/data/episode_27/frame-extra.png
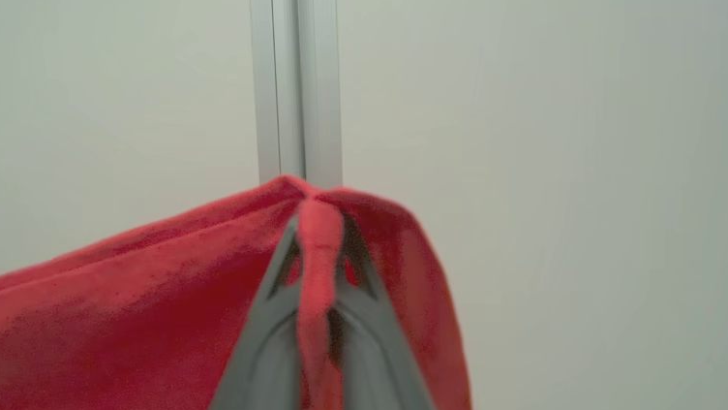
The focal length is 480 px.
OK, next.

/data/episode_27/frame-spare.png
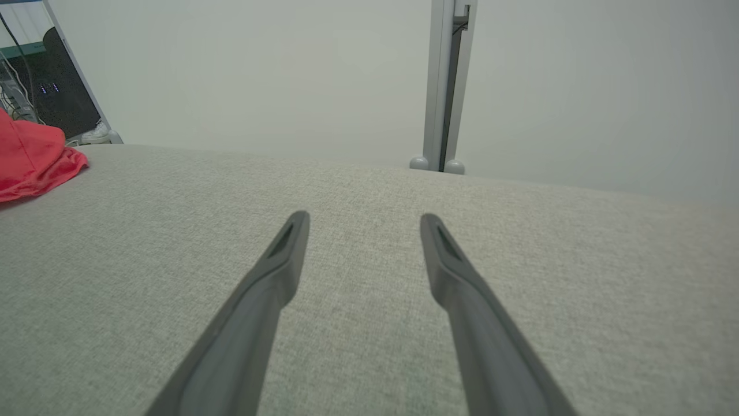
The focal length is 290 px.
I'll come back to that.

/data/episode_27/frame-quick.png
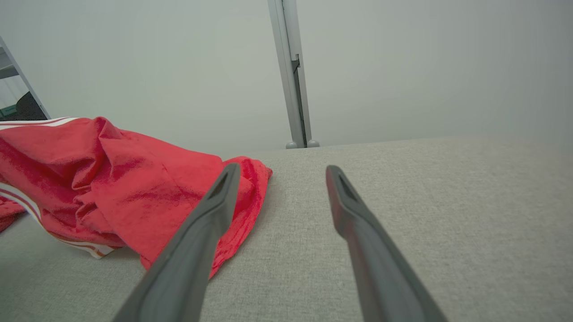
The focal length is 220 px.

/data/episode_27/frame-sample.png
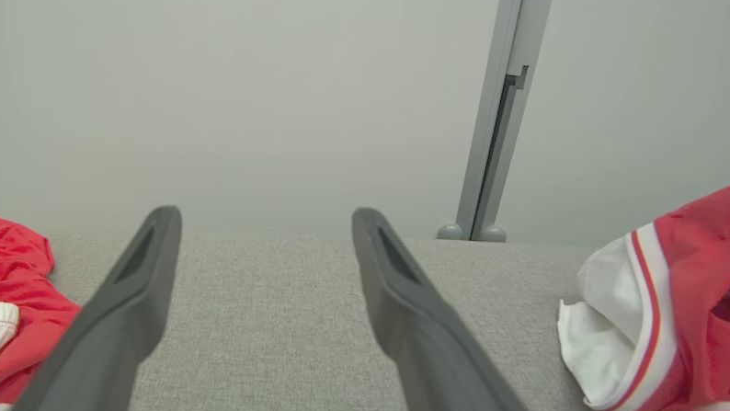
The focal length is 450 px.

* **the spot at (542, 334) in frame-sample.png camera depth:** 34.3 centimetres
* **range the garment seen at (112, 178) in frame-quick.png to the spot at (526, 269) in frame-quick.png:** 38.1 centimetres
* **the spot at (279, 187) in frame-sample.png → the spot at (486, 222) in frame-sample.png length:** 34.6 centimetres
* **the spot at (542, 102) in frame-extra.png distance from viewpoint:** 34.5 centimetres
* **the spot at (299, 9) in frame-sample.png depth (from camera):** 61.6 centimetres
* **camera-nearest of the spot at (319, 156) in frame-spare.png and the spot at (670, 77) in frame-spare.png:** the spot at (670, 77) in frame-spare.png
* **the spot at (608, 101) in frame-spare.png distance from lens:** 41.5 centimetres
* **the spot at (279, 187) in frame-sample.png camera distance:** 72.3 centimetres
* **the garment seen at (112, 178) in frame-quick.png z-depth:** 22.5 centimetres
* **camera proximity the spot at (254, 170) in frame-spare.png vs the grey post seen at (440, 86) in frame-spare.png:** the spot at (254, 170) in frame-spare.png
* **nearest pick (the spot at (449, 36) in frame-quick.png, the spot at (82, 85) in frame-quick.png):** the spot at (449, 36) in frame-quick.png
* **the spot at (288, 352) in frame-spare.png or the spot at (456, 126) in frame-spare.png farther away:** the spot at (456, 126) in frame-spare.png
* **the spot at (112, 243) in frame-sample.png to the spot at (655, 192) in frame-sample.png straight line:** 79.8 centimetres
